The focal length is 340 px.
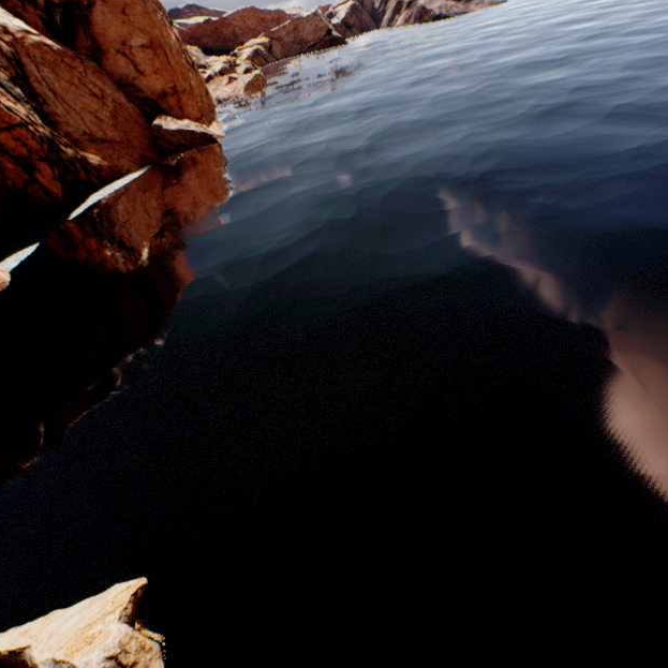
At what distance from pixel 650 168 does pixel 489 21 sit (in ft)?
261

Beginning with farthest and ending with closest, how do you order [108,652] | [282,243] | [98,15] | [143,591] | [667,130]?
[98,15]
[667,130]
[282,243]
[143,591]
[108,652]

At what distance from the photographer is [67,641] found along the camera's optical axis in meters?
5.44

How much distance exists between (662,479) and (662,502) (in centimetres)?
44

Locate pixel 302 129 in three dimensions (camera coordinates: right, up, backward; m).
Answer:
(-2.75, 18.08, -30.19)

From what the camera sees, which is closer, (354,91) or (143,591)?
(143,591)

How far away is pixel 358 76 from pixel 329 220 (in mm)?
42613

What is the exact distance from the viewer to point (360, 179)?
19059 mm

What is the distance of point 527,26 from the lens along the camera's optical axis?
5357cm

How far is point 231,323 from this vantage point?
11.7m

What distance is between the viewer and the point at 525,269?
432 inches

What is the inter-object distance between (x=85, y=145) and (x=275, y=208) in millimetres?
19918

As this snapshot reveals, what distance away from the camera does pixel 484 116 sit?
23629 mm

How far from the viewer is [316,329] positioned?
1066 cm

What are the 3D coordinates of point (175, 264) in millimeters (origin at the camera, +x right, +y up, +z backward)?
(-7212, 3186, -15632)

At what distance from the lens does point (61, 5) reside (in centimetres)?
2911

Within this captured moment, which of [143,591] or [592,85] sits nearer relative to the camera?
[143,591]

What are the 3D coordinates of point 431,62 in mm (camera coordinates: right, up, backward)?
(12643, 35239, -44306)

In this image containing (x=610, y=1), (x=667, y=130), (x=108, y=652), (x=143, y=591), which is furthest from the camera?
(x=610, y=1)

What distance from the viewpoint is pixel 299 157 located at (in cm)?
2417

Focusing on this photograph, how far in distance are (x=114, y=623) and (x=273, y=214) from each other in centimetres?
1629

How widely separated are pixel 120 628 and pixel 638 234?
54.6 ft

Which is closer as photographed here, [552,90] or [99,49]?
[552,90]
